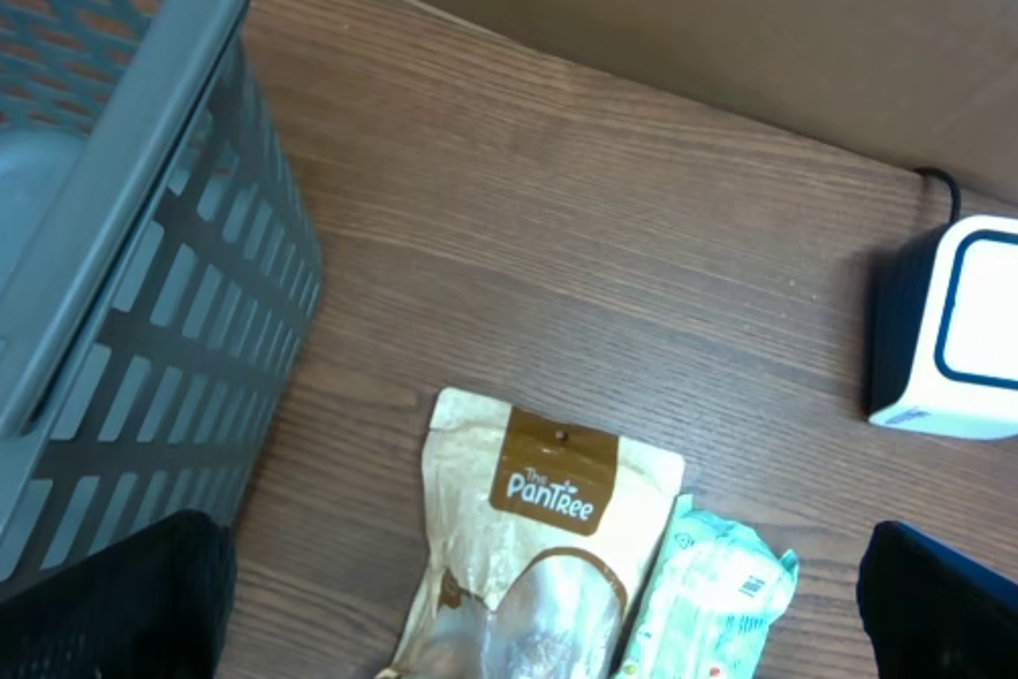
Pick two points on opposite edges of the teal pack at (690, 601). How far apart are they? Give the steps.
Physical span ≈ 7.3 cm
Edge pixels: (648, 586), (766, 628)
Span in the image = √((766 - 648)² + (628 - 586)²) = 125 px
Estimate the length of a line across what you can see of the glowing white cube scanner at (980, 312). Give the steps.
Physical span ≈ 13.3 cm
Edge pixels: (962, 437), (994, 217)
Span in the image = √((994 - 962)² + (437 - 217)²) = 222 px
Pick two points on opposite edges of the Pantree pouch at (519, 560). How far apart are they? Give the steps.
Physical span ≈ 12.2 cm
Edge pixels: (428, 536), (635, 592)
Span in the image = √((635 - 428)² + (592 - 536)²) = 214 px
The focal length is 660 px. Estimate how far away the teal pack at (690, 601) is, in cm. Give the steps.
Depth = focal length × physical span / span in the image = 660 × 7.3 / 125 = 38.5 cm
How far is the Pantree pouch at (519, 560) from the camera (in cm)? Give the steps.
Depth = focal length × physical span / span in the image = 660 × 12.2 / 214 = 37.6 cm
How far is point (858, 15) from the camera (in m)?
0.358
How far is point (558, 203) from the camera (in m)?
0.440
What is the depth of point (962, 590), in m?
0.074
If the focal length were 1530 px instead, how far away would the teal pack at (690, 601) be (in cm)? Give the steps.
Depth = focal length × physical span / span in the image = 1530 × 7.3 / 125 = 89.4 cm
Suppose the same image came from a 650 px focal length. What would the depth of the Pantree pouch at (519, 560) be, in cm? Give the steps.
Depth = focal length × physical span / span in the image = 650 × 12.2 / 214 = 37.1 cm
